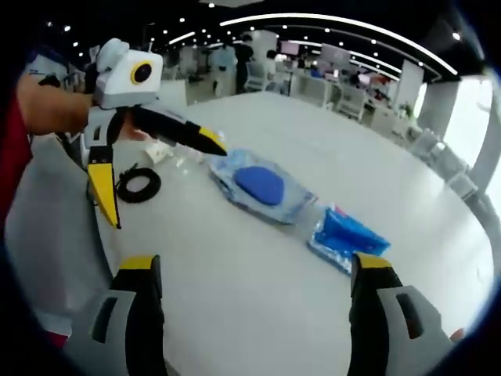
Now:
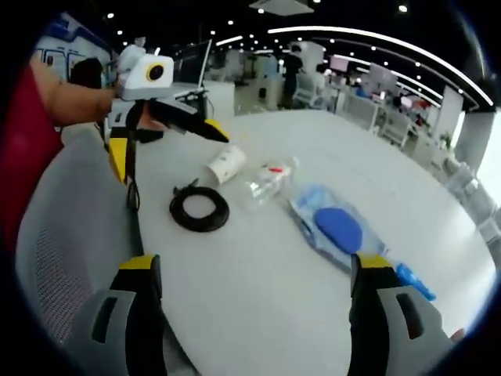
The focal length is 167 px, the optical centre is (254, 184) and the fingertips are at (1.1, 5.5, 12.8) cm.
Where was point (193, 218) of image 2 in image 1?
[132, 192]
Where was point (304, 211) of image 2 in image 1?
[223, 172]
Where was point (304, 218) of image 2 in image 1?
[223, 177]
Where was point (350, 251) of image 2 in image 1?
[269, 201]
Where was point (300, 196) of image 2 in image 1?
[220, 160]
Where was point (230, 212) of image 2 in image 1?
[161, 184]
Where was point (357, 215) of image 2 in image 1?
[280, 171]
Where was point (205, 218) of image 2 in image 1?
[141, 191]
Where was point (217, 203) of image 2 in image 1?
[151, 179]
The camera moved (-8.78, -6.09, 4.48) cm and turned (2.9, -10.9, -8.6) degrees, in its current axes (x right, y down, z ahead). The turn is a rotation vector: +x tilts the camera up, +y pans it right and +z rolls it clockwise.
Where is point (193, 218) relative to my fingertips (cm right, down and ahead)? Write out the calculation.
Match in image 1: (132, 192)
Lens distortion: too large to triangulate
Depth by eye ≈ 27.4 cm
Right of the camera ≈ -10.5 cm
Down from the camera ≈ 5.8 cm
From the fingertips = (right, down, depth) - fingertips = (-10.5, 5.8, 27.4) - (1.1, 5.5, 12.8) = (-11.6, 0.3, 14.6) cm
Would closing now pinch that exact spot? no
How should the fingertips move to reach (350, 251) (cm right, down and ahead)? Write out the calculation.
Match in image 1: (269, 201)
Lens distortion: too large to triangulate
Depth by eye ≈ 23.4 cm
Right of the camera ≈ 16.4 cm
Down from the camera ≈ 11.3 cm
From the fingertips = (right, down, depth) - fingertips = (16.4, 11.3, 23.4) - (1.1, 5.5, 12.8) = (15.3, 5.8, 10.6) cm
Would closing now pinch that exact spot? no
